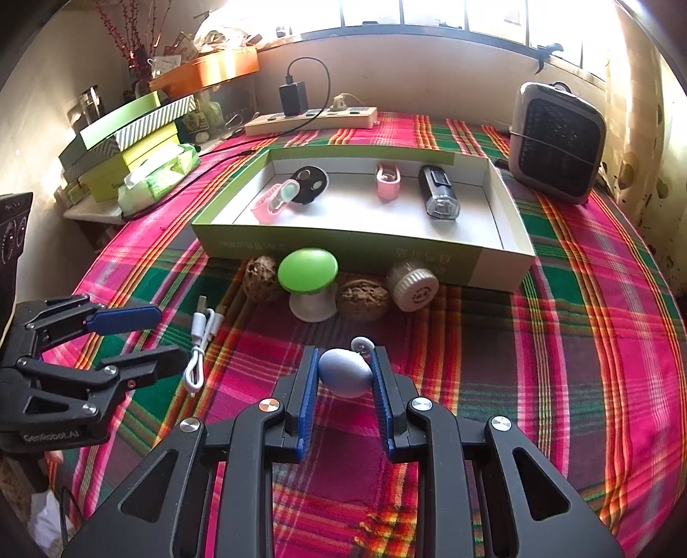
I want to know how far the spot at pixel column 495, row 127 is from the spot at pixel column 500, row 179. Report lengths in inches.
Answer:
As the crow flies, the spot at pixel column 495, row 127 to the spot at pixel column 500, row 179 is 15.7 inches.
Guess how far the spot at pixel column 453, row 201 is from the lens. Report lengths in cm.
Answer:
In camera coordinates, the spot at pixel column 453, row 201 has a depth of 19.1 centimetres.
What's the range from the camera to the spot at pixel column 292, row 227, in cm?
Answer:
Along the camera's viewing axis, the spot at pixel column 292, row 227 is 15.6 centimetres out.
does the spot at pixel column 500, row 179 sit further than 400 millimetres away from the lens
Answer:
no
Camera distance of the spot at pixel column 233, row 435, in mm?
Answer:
Measured from the camera, the spot at pixel column 233, row 435 is 63 millimetres away.
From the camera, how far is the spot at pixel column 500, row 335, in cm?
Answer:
The spot at pixel column 500, row 335 appears at a camera distance of 13.6 centimetres.
